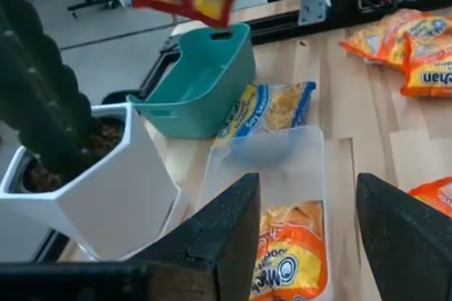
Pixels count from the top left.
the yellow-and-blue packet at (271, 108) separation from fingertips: 36.6 cm
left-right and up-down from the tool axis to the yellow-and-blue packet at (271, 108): left by 1.8 cm / down by 8.5 cm
